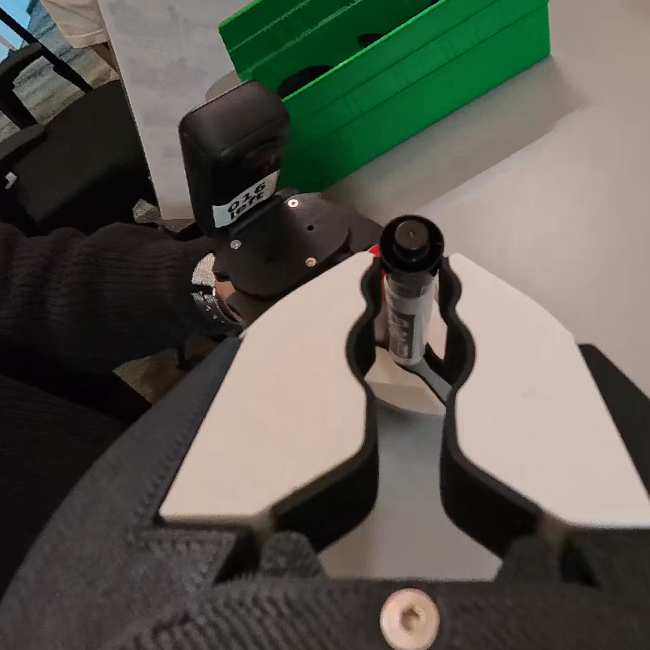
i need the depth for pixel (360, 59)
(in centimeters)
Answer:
35.8 cm
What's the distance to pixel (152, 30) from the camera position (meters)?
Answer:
0.698 m
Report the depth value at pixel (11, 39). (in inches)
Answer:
180.2 in
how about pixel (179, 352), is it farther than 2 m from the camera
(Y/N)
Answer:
N
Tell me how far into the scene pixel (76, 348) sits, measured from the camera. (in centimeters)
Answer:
41.6 cm
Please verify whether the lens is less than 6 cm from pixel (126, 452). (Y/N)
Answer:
N
